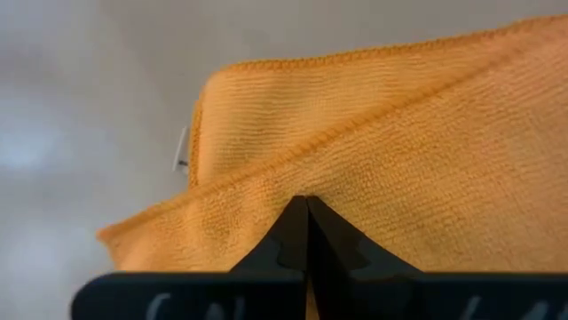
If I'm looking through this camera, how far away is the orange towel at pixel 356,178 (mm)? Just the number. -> 98
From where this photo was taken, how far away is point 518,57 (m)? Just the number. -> 0.094
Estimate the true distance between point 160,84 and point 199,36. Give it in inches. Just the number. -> 0.9
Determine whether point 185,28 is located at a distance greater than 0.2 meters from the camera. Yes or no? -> no
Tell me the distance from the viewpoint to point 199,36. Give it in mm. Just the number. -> 107
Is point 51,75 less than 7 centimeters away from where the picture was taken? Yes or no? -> no
